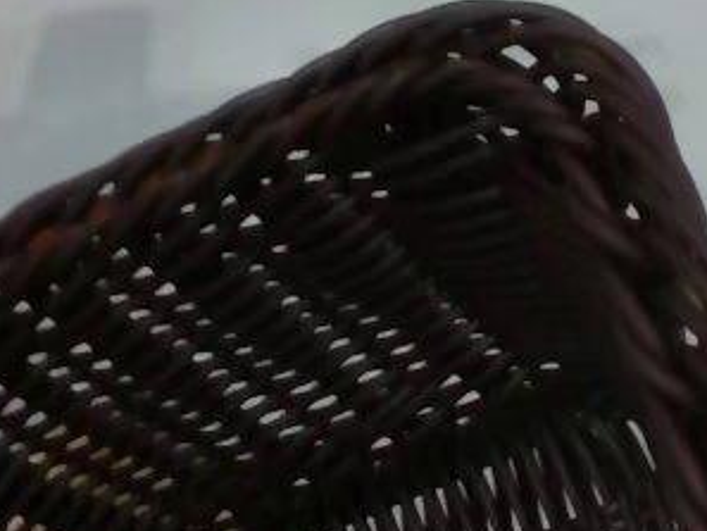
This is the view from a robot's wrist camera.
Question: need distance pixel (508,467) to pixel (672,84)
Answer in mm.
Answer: 217

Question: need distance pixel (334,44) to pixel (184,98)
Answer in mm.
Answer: 66

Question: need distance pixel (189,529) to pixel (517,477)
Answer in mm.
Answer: 91

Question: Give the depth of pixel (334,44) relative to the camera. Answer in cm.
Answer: 59.3

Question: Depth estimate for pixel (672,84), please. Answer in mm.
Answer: 550

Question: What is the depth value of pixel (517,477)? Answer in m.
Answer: 0.392

